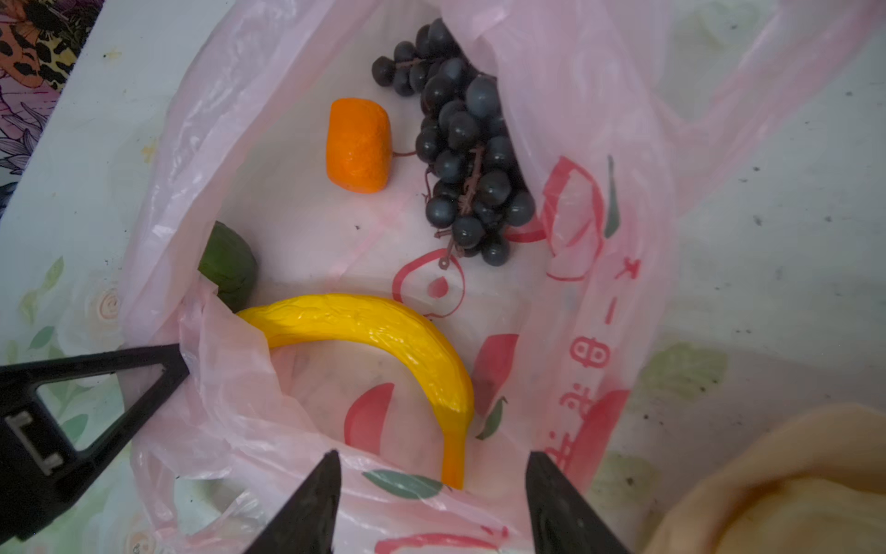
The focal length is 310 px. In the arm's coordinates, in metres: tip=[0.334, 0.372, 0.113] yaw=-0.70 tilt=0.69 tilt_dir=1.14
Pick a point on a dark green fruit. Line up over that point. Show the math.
Dark green fruit: pixel (229, 266)
Where the gripper would land: (461, 422)
Offset right in the image ≈ -0.150 m
Offset up in the image ≈ 0.088 m
Image right, in the arm's axes = (cos(yaw), sin(yaw)) = (cos(-0.70), sin(-0.70)) = (0.765, -0.644)
Image up, in the arm's axes = (-sin(yaw), cos(yaw)) = (0.644, 0.765)
Move = offset right × image right + offset up × image up = -0.150 × (0.765, -0.644) + 0.088 × (0.644, 0.765) = (-0.058, 0.164) m
Goal = tip + move = (0.334, 0.372) + (-0.058, 0.164) = (0.276, 0.536) m
Distance to move = √((-0.058)² + 0.164²) = 0.174 m
Lined up already (within 0.02 m)? 0.174 ≥ 0.02, so no
